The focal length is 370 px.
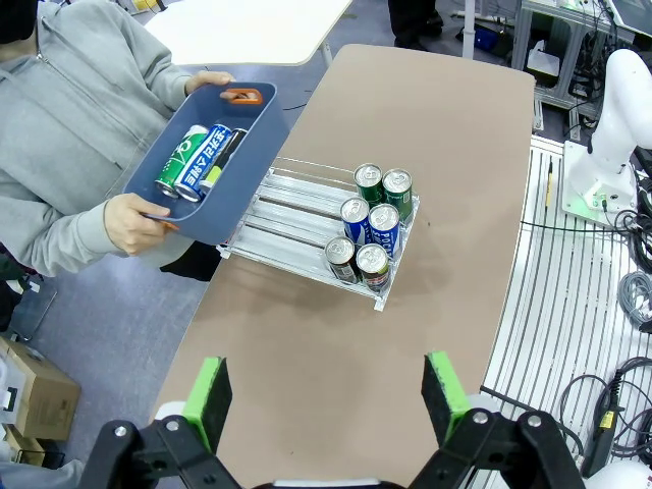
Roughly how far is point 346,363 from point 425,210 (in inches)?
13.79

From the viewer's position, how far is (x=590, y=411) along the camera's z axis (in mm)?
611

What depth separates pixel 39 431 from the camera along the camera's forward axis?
1.350 metres

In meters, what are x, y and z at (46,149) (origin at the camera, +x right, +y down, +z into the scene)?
(-0.509, -0.178, 0.509)

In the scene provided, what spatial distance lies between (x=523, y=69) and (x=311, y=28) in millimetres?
1307

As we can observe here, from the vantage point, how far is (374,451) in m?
0.576

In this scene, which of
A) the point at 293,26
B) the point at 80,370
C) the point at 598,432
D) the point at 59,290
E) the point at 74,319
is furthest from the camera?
the point at 59,290

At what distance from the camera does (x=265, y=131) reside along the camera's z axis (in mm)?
641

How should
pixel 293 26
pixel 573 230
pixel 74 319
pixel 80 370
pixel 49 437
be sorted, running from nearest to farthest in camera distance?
pixel 573 230 < pixel 293 26 < pixel 49 437 < pixel 80 370 < pixel 74 319

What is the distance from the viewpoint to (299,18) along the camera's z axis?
46.74 inches

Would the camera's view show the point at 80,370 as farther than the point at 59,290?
No

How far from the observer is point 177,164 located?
2.064 ft

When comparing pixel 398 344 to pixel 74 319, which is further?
pixel 74 319

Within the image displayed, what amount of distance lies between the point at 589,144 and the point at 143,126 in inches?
40.65

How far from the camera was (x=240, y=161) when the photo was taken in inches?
23.69

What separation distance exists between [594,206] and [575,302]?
0.894 ft

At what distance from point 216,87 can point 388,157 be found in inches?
16.31

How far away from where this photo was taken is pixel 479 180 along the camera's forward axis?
753 mm

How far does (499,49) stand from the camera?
211.9 centimetres

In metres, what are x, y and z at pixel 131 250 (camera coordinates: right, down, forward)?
(-0.316, 0.004, 0.536)

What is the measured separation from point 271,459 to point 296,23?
134.2 cm

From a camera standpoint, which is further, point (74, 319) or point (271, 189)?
point (74, 319)

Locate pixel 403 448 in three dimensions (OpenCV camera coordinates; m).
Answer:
(0.134, 0.353, 0.568)
